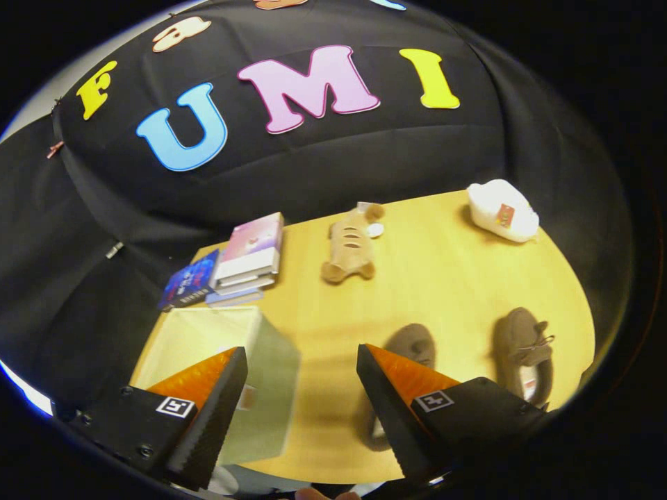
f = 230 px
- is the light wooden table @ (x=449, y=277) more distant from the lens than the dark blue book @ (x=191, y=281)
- no
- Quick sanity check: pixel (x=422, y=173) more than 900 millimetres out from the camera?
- no
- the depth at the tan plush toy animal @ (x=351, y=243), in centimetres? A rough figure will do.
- 50 centimetres
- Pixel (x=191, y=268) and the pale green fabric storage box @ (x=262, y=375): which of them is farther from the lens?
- pixel (x=191, y=268)
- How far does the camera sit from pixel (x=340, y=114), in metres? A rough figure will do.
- 0.57 metres
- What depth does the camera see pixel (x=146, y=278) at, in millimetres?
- 810 millimetres
